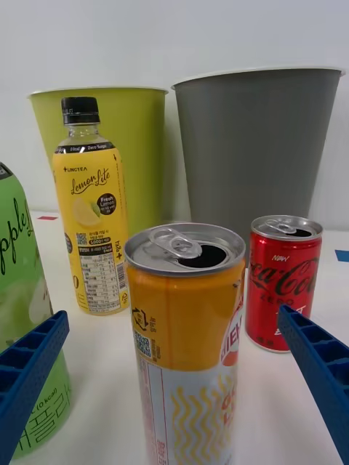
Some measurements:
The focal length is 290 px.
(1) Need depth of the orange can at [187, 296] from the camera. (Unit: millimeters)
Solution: 104mm.
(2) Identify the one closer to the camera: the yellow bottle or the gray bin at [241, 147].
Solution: The yellow bottle.
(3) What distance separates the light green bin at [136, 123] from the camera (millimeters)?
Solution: 376mm.
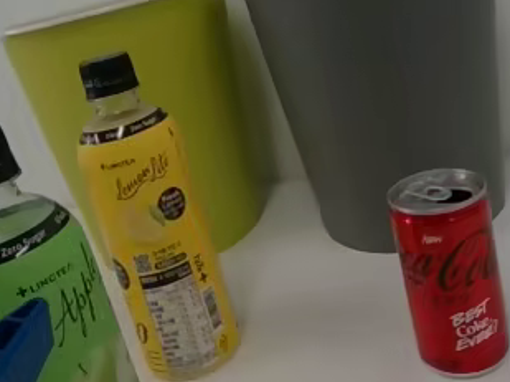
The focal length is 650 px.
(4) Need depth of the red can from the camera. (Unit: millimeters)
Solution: 329mm.
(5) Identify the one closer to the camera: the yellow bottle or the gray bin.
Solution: The yellow bottle.
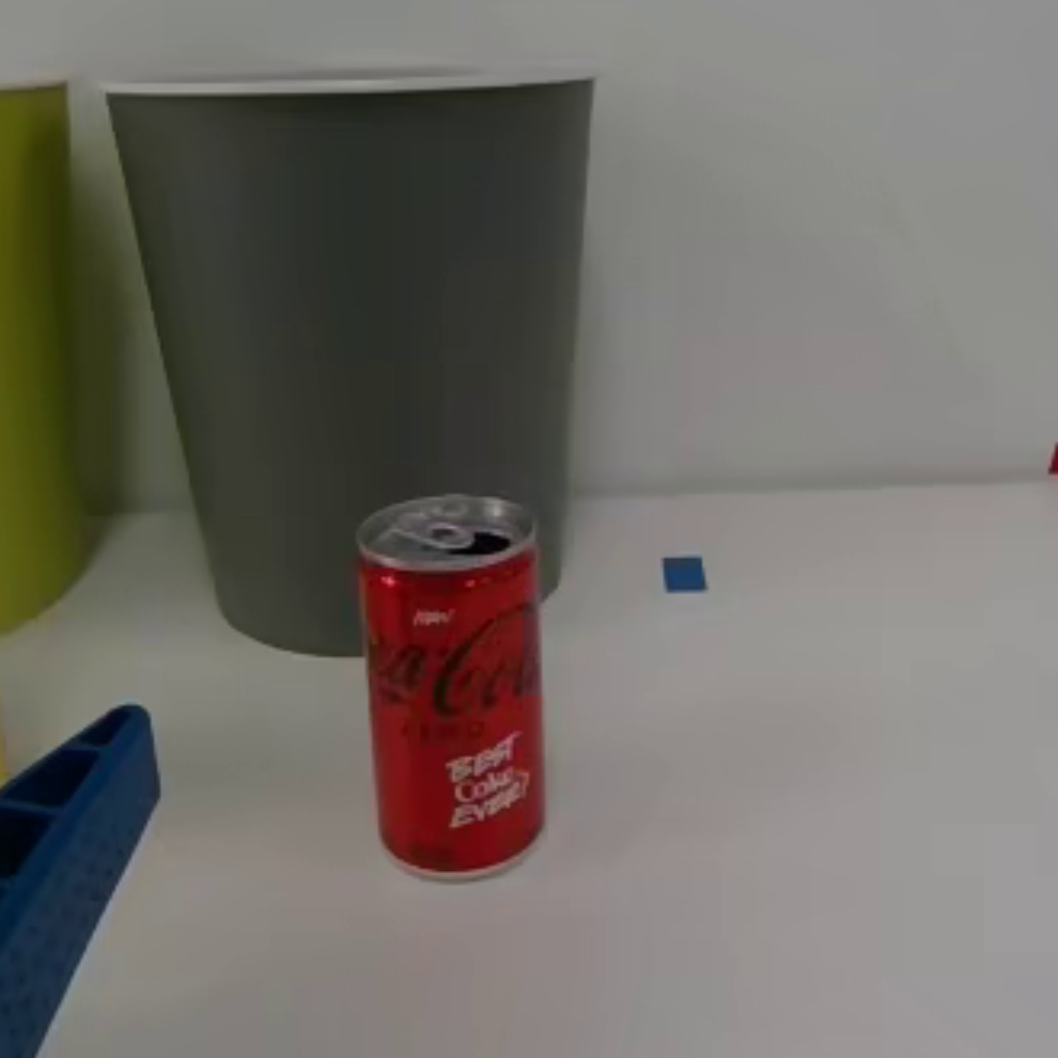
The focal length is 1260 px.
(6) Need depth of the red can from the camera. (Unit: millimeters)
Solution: 353mm.
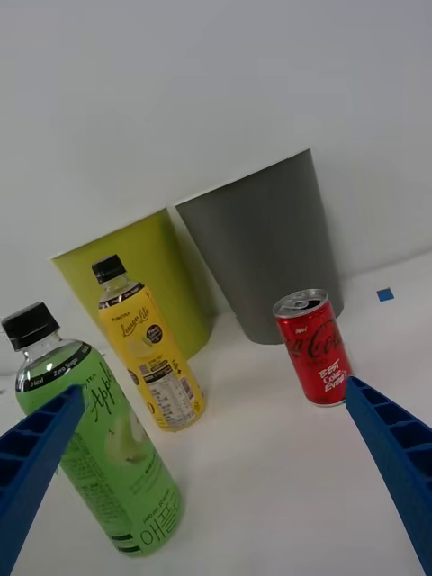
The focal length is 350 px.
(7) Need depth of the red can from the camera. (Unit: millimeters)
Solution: 314mm.
